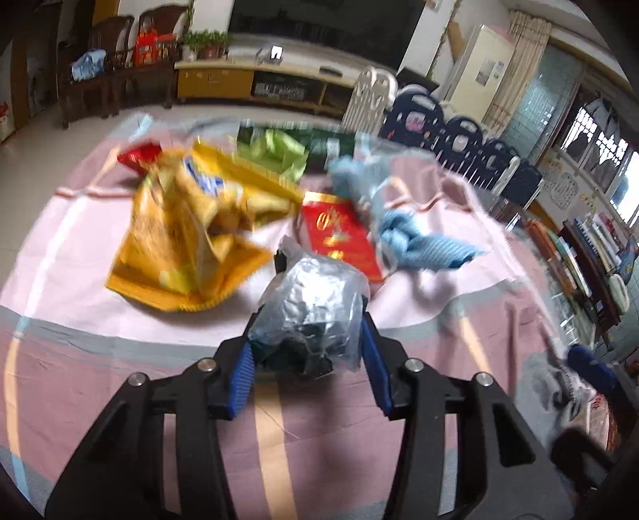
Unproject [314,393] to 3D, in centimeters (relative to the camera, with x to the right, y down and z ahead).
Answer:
(0.3, 8.2, 13.3)

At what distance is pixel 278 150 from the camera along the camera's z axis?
0.777ft

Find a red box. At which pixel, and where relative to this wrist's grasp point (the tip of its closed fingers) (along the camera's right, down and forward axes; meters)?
[340,236], offset (0.024, -0.052, 0.063)

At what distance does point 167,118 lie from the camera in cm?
136.0

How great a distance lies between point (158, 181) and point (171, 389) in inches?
5.33

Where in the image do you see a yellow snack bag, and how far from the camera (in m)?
[188, 240], 0.129 m

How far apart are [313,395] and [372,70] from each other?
73.35 inches

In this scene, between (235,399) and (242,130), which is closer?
(235,399)

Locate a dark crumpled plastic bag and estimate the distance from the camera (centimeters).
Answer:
(312,304), 10.0 centimeters

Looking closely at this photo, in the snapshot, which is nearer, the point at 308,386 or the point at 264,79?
the point at 308,386

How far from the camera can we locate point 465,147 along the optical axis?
1262 mm

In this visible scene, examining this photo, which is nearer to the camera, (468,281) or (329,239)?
(329,239)

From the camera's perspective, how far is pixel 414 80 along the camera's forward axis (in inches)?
72.27

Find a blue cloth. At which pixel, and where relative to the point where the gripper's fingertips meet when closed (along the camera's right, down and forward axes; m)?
[419, 240], offset (0.095, -0.050, 0.067)

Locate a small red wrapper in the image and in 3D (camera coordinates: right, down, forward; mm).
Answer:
[140,156], at (-177, -105, 196)

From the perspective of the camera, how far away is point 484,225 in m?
0.343

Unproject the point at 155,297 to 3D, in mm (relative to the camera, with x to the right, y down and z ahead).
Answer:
(-98, 25, 133)

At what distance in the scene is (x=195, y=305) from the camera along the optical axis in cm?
13.2

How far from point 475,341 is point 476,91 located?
2.753 m

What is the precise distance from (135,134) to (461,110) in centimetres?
276.5

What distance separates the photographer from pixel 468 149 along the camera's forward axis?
1.272 meters

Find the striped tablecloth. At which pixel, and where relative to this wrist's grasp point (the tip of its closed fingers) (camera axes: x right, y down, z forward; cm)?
(120, 360), offset (-11.8, 3.0, -2.1)

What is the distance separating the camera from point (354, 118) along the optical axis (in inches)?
62.74
